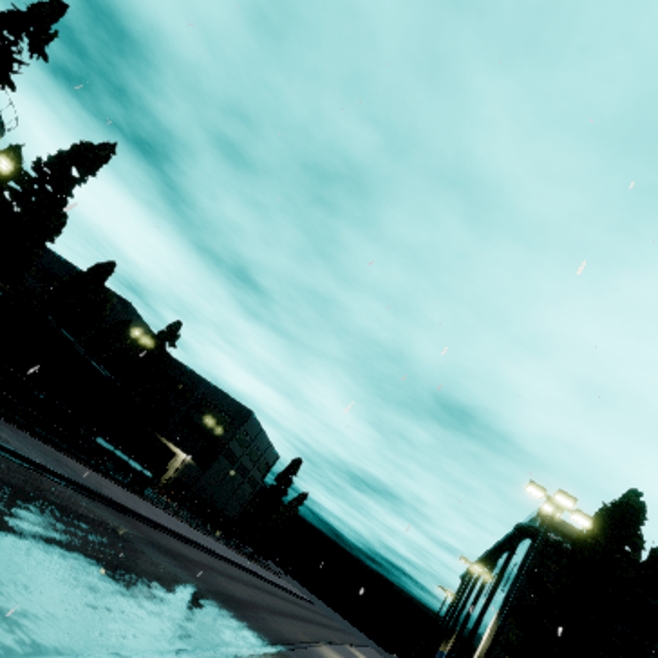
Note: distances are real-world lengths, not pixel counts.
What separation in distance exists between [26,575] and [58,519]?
7.59m

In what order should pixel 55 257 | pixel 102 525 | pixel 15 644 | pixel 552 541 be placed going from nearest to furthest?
pixel 15 644 < pixel 102 525 < pixel 552 541 < pixel 55 257

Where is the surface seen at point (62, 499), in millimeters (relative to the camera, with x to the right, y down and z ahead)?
(-9893, 6214, 23008)

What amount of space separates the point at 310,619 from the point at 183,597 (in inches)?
1808

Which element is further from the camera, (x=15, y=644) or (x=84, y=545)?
(x=84, y=545)

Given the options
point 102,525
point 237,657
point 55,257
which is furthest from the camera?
point 55,257

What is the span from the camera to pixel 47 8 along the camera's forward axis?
32.5 metres

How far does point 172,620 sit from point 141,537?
40.7 feet

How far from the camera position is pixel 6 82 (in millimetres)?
33198

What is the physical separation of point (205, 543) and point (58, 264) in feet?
150

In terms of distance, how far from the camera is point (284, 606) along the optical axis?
54501 millimetres

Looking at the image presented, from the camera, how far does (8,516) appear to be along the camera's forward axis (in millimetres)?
15249

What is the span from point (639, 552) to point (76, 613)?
2605 cm

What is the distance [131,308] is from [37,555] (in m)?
64.8

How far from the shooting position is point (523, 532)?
138 feet

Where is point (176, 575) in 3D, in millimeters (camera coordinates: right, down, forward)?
(-6314, 10174, 25891)

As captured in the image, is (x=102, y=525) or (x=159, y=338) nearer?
(x=102, y=525)

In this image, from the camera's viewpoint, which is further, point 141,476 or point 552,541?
point 141,476

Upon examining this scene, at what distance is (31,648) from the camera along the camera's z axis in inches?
367

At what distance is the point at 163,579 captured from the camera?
22858 millimetres

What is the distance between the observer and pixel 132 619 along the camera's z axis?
1477 cm

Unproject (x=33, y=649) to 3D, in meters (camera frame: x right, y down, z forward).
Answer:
(-4.32, 4.65, 9.30)

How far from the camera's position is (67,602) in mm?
12423
